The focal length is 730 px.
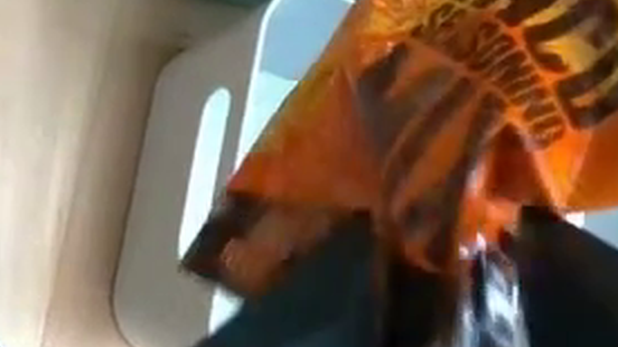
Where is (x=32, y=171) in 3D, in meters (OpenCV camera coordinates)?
(-0.098, -0.001, 0.266)

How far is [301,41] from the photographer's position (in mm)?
294

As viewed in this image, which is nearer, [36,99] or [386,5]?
[386,5]

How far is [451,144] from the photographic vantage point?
0.099 m

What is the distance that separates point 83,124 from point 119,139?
0.050ft

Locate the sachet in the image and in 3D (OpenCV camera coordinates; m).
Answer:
(594, 92), at (0.042, -0.012, 0.103)

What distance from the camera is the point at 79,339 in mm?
274

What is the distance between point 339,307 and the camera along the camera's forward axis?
0.078 m

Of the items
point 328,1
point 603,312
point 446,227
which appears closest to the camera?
point 603,312

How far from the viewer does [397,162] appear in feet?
0.333

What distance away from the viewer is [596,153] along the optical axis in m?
0.104

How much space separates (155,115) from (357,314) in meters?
0.216

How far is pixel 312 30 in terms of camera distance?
0.283 m

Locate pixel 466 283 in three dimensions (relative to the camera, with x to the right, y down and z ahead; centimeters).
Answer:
(2.1, 1.5, 9.6)

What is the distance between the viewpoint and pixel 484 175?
0.323ft

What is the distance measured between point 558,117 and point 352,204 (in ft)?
0.107

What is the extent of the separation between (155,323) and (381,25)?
168 millimetres

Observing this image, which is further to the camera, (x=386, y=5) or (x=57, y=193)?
(x=57, y=193)
